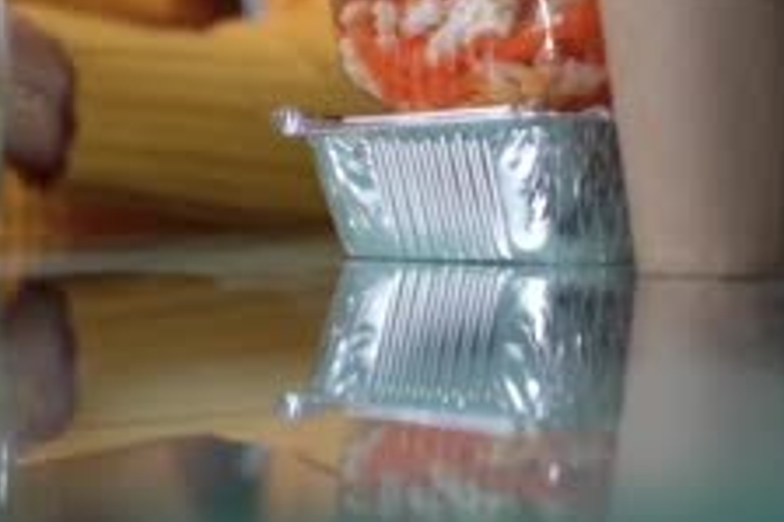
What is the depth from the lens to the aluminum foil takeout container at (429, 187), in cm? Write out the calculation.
Opposite edges: (276, 129), (616, 133)
Actual size across the line of sight ≈ 9.0 cm
Size in the image = sqrt((616 - 276)^2 + (133 - 129)^2) = 340 px
Focal length ≈ 2550 px
Depth = focal length * actual size / size in the image = 2550 * 9.0 / 340 = 67.5 cm
